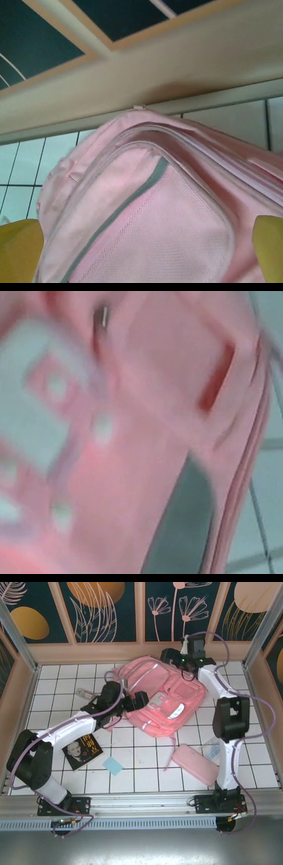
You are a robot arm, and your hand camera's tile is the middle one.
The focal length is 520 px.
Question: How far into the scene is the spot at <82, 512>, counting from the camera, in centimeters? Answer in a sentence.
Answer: In camera coordinates, the spot at <82, 512> has a depth of 23.2 centimeters.

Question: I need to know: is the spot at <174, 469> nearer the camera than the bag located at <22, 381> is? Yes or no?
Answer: No.

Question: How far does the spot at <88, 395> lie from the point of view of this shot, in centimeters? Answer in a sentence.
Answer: Seen from the camera, the spot at <88, 395> lies at a depth of 25.6 centimeters.

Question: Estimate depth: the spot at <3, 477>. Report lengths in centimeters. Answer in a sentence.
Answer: From the viewpoint of this photo, the spot at <3, 477> is 20.5 centimeters away.

